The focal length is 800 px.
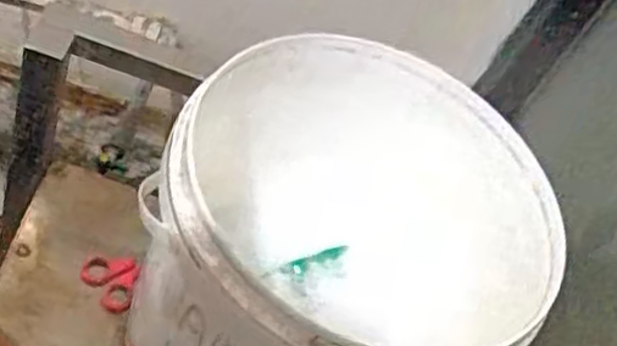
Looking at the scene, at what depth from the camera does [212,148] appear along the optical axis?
2.728 ft

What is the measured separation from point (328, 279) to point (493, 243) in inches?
7.47

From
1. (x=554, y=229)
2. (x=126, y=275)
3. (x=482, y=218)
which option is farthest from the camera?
(x=126, y=275)

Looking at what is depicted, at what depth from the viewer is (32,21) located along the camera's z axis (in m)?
1.190

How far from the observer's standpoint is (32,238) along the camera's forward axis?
2.685 feet

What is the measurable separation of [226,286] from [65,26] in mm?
795

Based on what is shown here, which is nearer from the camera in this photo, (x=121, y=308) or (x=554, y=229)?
(x=554, y=229)

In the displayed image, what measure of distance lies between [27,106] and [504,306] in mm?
495

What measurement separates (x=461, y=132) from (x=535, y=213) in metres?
0.098

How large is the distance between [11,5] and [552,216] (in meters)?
0.859

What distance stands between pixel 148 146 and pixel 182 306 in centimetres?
77.5

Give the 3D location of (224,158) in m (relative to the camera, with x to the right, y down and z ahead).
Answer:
(-0.087, -0.015, 0.835)

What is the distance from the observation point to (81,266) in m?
0.824

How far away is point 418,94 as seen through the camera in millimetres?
739

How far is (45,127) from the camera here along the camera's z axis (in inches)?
31.92

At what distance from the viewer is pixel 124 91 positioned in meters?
1.296

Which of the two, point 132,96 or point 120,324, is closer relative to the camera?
point 120,324

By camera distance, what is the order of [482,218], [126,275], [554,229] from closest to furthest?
[554,229], [482,218], [126,275]

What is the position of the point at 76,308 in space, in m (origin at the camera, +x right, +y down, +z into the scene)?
(-0.240, 0.142, 0.800)

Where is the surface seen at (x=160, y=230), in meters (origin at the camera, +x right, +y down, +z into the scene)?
(-0.109, 0.042, 0.583)

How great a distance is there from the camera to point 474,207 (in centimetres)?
75.8

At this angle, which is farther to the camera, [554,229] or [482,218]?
[482,218]

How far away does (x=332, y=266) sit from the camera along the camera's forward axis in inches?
33.77
